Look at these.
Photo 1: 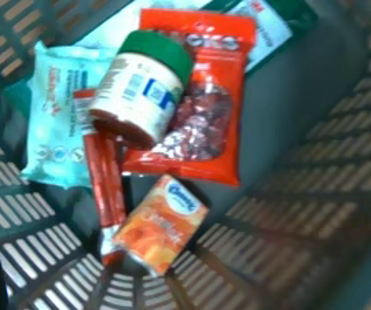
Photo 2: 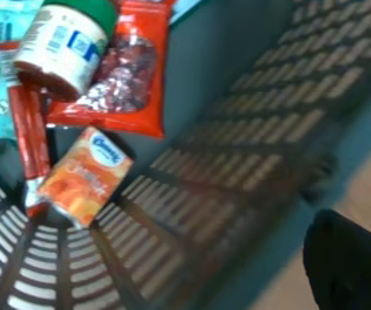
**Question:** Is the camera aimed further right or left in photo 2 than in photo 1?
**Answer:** Right

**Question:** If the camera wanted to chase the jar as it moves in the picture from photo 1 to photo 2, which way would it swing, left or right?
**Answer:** Left

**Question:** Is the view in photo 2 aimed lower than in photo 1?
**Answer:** Yes

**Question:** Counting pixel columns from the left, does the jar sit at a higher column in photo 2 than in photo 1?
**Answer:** No

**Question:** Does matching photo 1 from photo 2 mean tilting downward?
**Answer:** No

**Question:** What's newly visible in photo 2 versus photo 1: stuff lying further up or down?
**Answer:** Down

